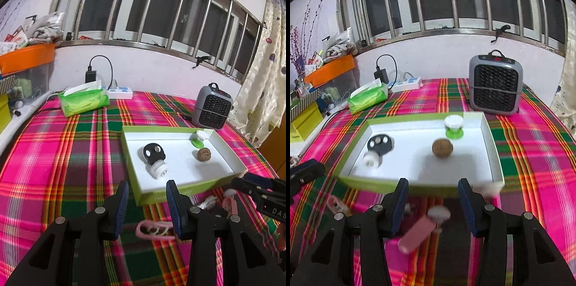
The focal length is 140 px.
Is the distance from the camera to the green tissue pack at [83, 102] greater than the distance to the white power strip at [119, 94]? no
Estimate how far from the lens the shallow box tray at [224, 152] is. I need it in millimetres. 289 mm
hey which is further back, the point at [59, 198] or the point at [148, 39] the point at [148, 39]
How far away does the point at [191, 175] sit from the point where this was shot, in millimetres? 232 mm
